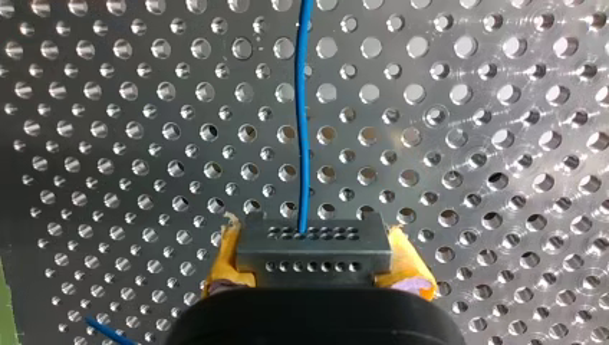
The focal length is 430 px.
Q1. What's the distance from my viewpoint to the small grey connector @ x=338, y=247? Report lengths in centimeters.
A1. The small grey connector @ x=338, y=247 sits about 11.9 cm away.

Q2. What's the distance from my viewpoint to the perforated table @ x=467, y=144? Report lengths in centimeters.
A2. The perforated table @ x=467, y=144 sits about 20.1 cm away.

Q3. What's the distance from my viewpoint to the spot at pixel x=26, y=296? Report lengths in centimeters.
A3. The spot at pixel x=26, y=296 sits about 27.5 cm away.

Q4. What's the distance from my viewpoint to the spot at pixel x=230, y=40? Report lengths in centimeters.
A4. The spot at pixel x=230, y=40 sits about 20.2 cm away.

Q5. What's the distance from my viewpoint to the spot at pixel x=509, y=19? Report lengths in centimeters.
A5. The spot at pixel x=509, y=19 sits about 18.1 cm away.

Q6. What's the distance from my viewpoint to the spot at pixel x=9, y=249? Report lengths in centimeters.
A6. The spot at pixel x=9, y=249 sits about 26.4 cm away.

